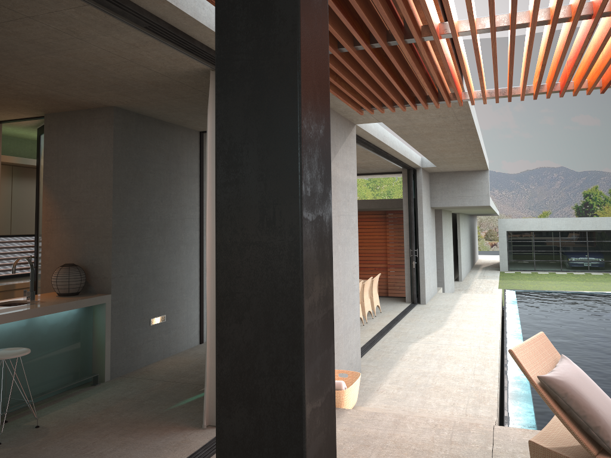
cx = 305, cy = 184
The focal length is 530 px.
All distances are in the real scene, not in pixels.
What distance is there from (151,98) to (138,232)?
1611 millimetres

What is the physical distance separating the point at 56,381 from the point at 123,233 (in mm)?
1617

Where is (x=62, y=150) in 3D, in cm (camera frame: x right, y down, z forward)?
(-278, -39, 603)

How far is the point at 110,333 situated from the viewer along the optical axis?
5.62m

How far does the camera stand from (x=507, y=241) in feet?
92.0

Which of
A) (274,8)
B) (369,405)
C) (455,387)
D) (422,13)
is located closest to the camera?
(274,8)

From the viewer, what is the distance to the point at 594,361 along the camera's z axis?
23.9ft

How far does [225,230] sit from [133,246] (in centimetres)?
569

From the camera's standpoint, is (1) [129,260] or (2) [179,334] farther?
(2) [179,334]

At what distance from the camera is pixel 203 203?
7.47 metres

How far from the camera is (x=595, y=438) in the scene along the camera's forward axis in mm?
3085

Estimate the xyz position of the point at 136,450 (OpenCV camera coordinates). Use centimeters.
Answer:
(-123, 193, 382)

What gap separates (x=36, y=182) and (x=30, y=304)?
248 centimetres

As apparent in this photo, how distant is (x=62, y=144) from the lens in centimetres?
603

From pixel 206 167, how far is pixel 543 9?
2.73 m

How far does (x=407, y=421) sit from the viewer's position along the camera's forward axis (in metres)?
4.36

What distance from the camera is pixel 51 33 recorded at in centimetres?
361

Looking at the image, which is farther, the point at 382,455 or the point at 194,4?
the point at 382,455

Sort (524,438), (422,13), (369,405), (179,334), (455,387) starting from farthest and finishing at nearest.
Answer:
(179,334) → (455,387) → (369,405) → (524,438) → (422,13)

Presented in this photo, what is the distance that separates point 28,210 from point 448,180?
33.0 ft

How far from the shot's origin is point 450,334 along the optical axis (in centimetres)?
910

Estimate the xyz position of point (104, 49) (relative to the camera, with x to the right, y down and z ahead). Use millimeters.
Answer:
(-1506, -1017, 3954)

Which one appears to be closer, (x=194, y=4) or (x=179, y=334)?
(x=194, y=4)
